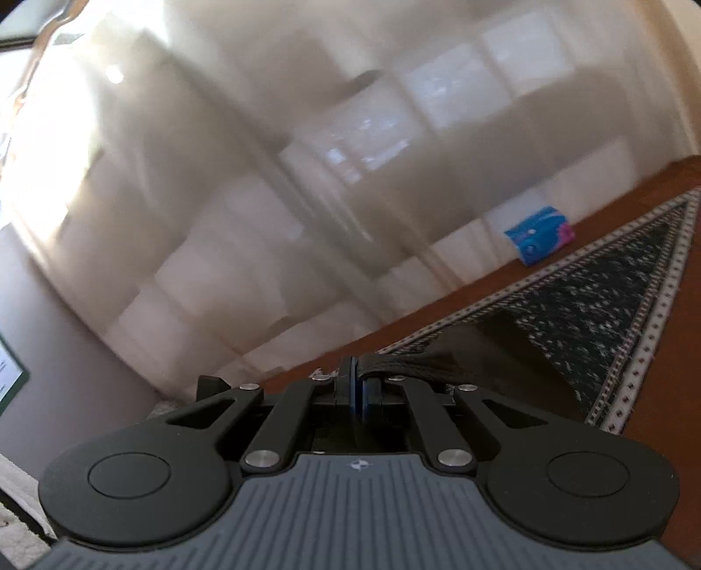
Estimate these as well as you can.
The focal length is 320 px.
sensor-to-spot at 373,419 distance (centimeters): 9.2
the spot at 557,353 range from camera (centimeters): 43.8
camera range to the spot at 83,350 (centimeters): 86.3
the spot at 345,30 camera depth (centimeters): 46.0
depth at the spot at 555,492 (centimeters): 4.4
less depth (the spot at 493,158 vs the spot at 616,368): spot at 616,368
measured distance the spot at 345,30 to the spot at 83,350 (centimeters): 124.2
